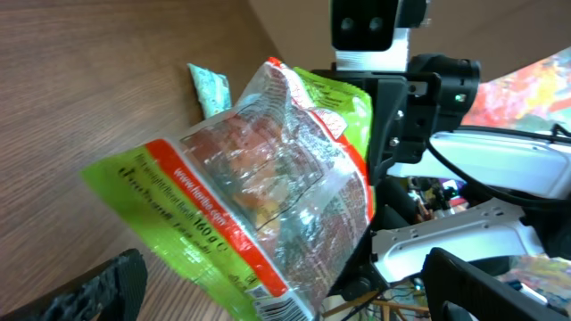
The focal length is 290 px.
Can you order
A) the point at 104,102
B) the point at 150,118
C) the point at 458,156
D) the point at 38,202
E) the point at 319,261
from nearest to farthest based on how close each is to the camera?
the point at 319,261 → the point at 38,202 → the point at 458,156 → the point at 104,102 → the point at 150,118

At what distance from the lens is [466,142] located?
0.297 metres

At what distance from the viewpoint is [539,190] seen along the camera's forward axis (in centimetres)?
30.0

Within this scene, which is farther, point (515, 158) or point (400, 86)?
point (515, 158)

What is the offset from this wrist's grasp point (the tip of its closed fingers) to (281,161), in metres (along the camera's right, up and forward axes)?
(-0.001, 0.033, 0.044)

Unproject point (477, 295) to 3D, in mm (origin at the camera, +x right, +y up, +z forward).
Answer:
(47, -33, 70)

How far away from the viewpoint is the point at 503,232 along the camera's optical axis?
33.6 centimetres

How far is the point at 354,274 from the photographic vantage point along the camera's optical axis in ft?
1.401

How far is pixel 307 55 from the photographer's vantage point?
81.8 centimetres

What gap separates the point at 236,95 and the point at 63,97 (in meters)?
0.312

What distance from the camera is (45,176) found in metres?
0.258

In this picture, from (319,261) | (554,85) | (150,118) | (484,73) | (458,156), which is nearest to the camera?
(319,261)

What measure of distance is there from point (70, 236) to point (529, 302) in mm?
318

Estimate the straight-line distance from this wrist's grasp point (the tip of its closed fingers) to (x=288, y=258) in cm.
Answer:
4.1

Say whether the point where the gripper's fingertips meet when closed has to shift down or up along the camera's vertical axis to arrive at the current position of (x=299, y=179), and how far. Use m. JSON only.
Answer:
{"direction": "up", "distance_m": 0.025}

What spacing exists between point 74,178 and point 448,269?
1.044 ft

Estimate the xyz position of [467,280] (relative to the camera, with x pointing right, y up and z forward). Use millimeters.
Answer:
(47, -30, 73)

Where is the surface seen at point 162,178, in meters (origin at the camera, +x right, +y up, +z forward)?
(-0.047, -0.007, 0.111)

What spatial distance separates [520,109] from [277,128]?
2215 mm

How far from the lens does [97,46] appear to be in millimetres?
346

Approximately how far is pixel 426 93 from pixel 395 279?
300 mm

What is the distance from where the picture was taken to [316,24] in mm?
764

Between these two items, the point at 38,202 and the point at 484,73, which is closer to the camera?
the point at 38,202

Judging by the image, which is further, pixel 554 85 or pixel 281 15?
pixel 554 85

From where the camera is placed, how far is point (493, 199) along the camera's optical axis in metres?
0.366

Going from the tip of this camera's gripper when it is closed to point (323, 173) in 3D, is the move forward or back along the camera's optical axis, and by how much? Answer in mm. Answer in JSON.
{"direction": "forward", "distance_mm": 53}

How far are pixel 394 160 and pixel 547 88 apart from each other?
208.5 cm
